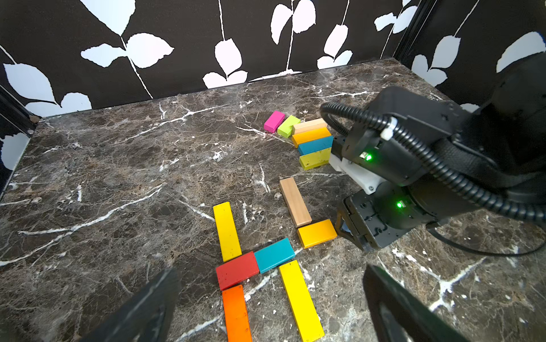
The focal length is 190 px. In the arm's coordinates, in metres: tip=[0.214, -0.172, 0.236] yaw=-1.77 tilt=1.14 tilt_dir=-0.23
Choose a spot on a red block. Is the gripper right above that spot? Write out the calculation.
Red block: pixel (239, 268)
Going straight down, the gripper lands at: (260, 309)
Offset right in the picture ≈ -0.031 m
Offset up in the picture ≈ 0.045 m
Picture right, in the arm's axes = (cos(yaw), sin(yaw)) = (cos(-1.77), sin(-1.77)) = (-0.198, -0.980)
Picture up, in the arm's axes = (-sin(yaw), cos(yaw)) = (0.980, -0.198)
Move = offset right × picture right + offset up × picture up = -0.031 × (-0.198, -0.980) + 0.045 × (0.980, -0.198) = (0.050, 0.021) m
Target = tip + move = (0.214, -0.172) + (0.050, 0.021) = (0.264, -0.151) m
Length of the move = √(0.050² + 0.021²) = 0.054 m
Lined up (within 0.02 m)? 0.054 ≥ 0.02, so no
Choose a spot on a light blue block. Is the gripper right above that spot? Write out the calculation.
Light blue block: pixel (277, 253)
Going straight down, the gripper lands at: (260, 309)
Offset right in the picture ≈ 0.026 m
Offset up in the picture ≈ 0.065 m
Picture right, in the arm's axes = (cos(yaw), sin(yaw)) = (cos(-1.77), sin(-1.77)) = (-0.198, -0.980)
Picture up, in the arm's axes = (-sin(yaw), cos(yaw)) = (0.980, -0.198)
Move = offset right × picture right + offset up × picture up = 0.026 × (-0.198, -0.980) + 0.065 × (0.980, -0.198) = (0.059, -0.038) m
Target = tip + move = (0.214, -0.172) + (0.059, -0.038) = (0.273, -0.210) m
Length of the move = √(0.059² + (-0.038)²) = 0.070 m
Lined up (within 0.02 m)? 0.070 ≥ 0.02, so no
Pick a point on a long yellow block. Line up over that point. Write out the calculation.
Long yellow block: pixel (308, 322)
Going straight down, the gripper lands at: (260, 309)
Offset right in the picture ≈ 0.063 m
Offset up in the picture ≈ -0.015 m
Picture right, in the arm's axes = (cos(yaw), sin(yaw)) = (cos(-1.77), sin(-1.77)) = (-0.198, -0.980)
Picture up, in the arm's axes = (-sin(yaw), cos(yaw)) = (0.980, -0.198)
Move = offset right × picture right + offset up × picture up = 0.063 × (-0.198, -0.980) + (-0.015) × (0.980, -0.198) = (-0.027, -0.059) m
Target = tip + move = (0.214, -0.172) + (-0.027, -0.059) = (0.187, -0.231) m
Length of the move = √((-0.027)² + (-0.059)²) = 0.065 m
Lined up already (within 0.02 m)? 0.065 ≥ 0.02, so no
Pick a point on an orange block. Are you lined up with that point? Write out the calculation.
Orange block: pixel (237, 327)
Going straight down, the gripper lands at: (260, 309)
Offset right in the picture ≈ -0.029 m
Offset up in the picture ≈ -0.019 m
Picture right, in the arm's axes = (cos(yaw), sin(yaw)) = (cos(-1.77), sin(-1.77)) = (-0.198, -0.980)
Picture up, in the arm's axes = (-sin(yaw), cos(yaw)) = (0.980, -0.198)
Move = offset right × picture right + offset up × picture up = -0.029 × (-0.198, -0.980) + (-0.019) × (0.980, -0.198) = (-0.013, 0.032) m
Target = tip + move = (0.214, -0.172) + (-0.013, 0.032) = (0.201, -0.140) m
Length of the move = √((-0.013)² + 0.032²) = 0.035 m
Lined up (within 0.02 m)? 0.035 ≥ 0.02, so no
